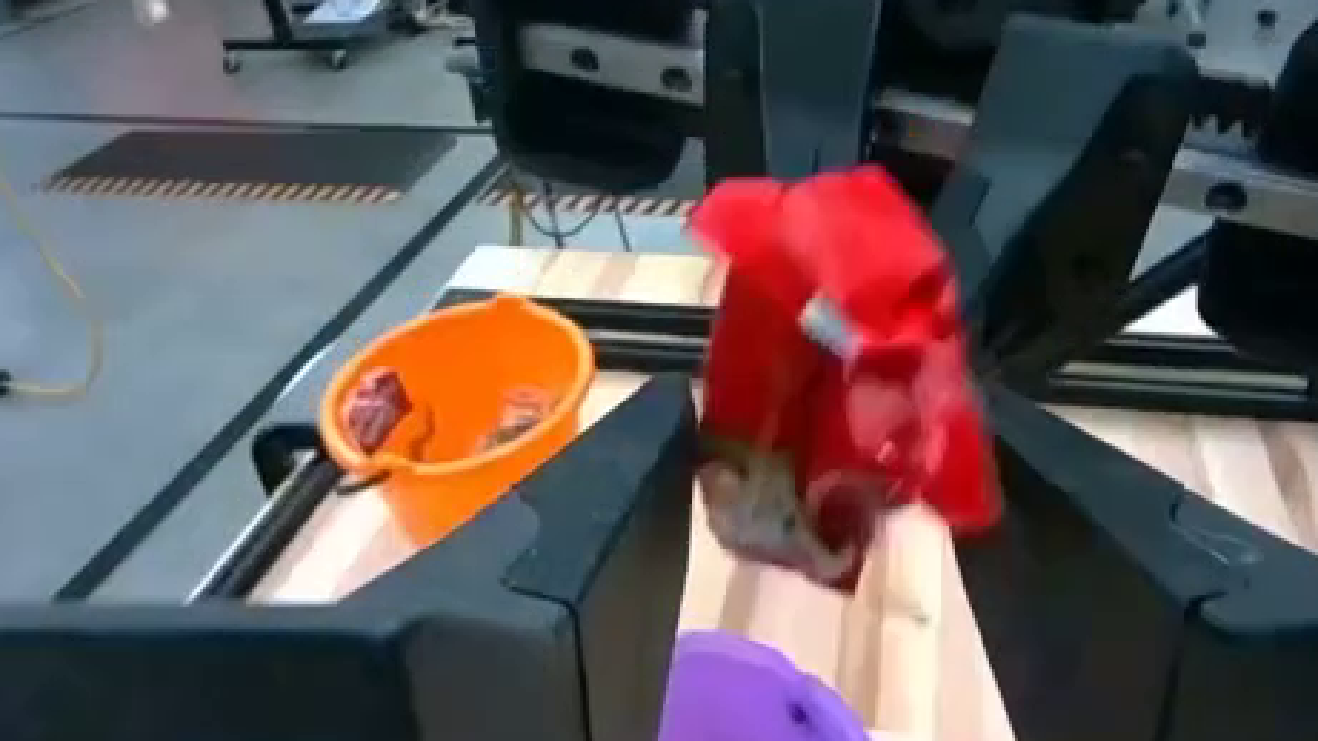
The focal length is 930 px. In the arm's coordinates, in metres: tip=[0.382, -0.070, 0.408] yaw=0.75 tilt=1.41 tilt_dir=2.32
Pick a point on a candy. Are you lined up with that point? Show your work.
Candy: pixel (833, 381)
Going straight down, the gripper lands at: (819, 410)
Gap right in the image ≈ 0.000 m
Gap up in the image ≈ -0.015 m (as if seen from straight overhead; perspective puts the point's pixel above the landing spot)
Image right, in the arm's axes = (cos(yaw), sin(yaw)) = (cos(0.75), sin(0.75)) = (0.732, 0.682)
Image up, in the arm's axes = (-sin(yaw), cos(yaw)) = (-0.682, 0.732)
Move = gap right · image right + gap up · image up = 0.000 · (0.732, 0.682) + (-0.015) · (-0.682, 0.732) = (0.010, -0.011) m
New position = tip + move = (0.382, -0.070) + (0.010, -0.011) = (0.392, -0.081) m
Distance to move = √(0.010² + (-0.011)²) = 0.015 m
Lined up (within 0.02 m)? 0.015 < 0.02, so yes
